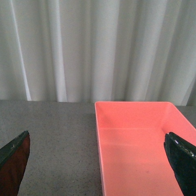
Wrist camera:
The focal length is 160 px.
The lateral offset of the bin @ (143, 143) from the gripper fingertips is 0.175 m right.
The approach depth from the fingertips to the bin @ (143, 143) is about 0.279 m.
